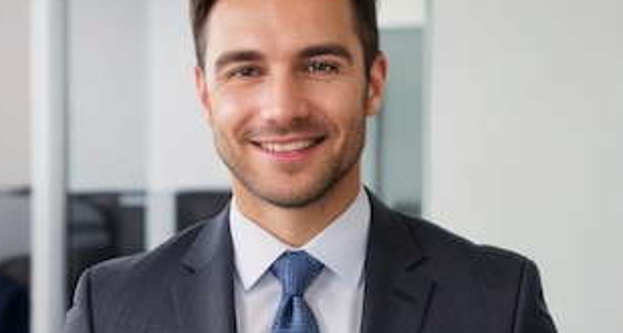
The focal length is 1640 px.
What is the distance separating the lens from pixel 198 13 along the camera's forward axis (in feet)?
5.97

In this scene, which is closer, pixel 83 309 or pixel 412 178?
pixel 83 309

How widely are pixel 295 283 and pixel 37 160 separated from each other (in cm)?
313

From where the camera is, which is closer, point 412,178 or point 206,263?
point 206,263

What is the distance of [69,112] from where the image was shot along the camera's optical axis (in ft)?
16.0

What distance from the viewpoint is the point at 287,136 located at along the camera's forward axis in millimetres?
1706

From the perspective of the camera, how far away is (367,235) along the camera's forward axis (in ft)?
6.15

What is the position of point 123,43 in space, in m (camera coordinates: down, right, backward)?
(-0.36, -0.55, -4.88)

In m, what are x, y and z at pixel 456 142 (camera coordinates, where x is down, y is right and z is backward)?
(-0.06, 0.35, -3.90)

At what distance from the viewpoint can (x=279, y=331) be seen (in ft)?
5.98

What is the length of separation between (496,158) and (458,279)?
1.98 meters

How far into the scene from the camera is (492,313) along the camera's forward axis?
1.85m

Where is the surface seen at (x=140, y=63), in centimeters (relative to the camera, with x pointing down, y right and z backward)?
(-30, -51, -488)

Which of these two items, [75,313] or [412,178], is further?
[412,178]

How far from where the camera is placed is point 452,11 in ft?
12.8

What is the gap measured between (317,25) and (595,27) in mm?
2053

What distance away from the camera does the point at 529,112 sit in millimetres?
3781

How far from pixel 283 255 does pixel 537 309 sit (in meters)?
0.30

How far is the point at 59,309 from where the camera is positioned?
16.0ft

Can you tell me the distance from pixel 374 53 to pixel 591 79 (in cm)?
195

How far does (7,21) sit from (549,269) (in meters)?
3.93
